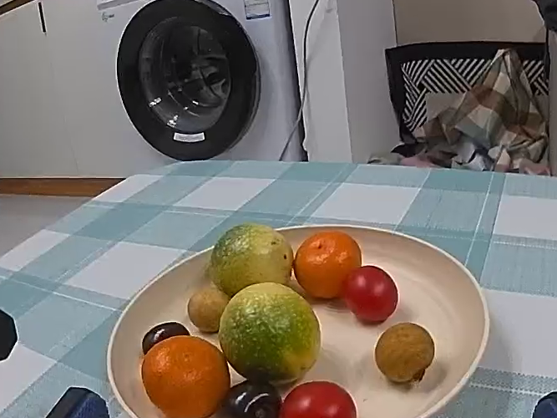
Next: the plate or the washing machine, which is closer to the camera?
=> The nearer one is the plate.
How wide does the small brown round fruit at [405, 349] measure? [millimeters]
=> Maybe 27 millimeters.
I'm wondering how far the small brown round fruit at [405, 349] is from the washing machine at [196, 25]. [millimeters]
=> Just about 1256 millimeters.
